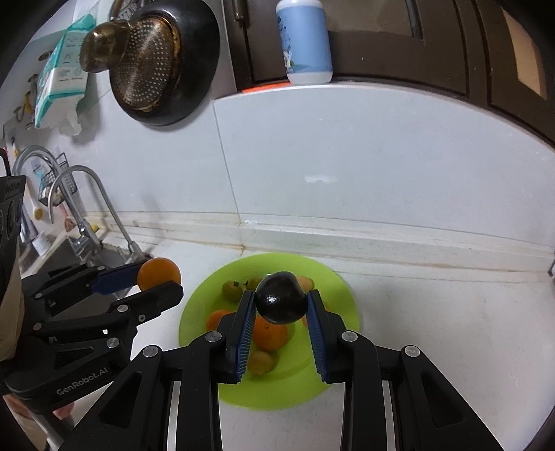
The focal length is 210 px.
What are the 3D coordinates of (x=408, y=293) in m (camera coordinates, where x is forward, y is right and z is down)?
(0.251, 0.176, 0.077)

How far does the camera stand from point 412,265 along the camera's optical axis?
0.938 feet

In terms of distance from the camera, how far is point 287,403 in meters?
0.155

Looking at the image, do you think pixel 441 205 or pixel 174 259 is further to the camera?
pixel 174 259

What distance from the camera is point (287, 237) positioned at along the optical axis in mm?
329

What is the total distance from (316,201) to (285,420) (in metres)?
0.273

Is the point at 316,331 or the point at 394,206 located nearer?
the point at 316,331

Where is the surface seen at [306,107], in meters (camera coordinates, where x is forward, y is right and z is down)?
(0.213, 0.030, -0.151)

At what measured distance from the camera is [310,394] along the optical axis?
160 millimetres

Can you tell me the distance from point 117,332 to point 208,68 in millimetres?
279

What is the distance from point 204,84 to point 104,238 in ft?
1.833

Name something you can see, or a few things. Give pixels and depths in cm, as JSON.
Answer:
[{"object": "dark fruit", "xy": [281, 298], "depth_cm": 10.4}]

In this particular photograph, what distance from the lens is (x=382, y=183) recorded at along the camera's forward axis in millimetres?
245

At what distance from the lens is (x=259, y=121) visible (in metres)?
0.238

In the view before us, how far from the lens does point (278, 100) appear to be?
0.215m

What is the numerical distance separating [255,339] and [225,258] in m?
0.179

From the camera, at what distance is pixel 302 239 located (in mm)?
323

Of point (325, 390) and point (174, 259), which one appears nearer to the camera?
point (325, 390)
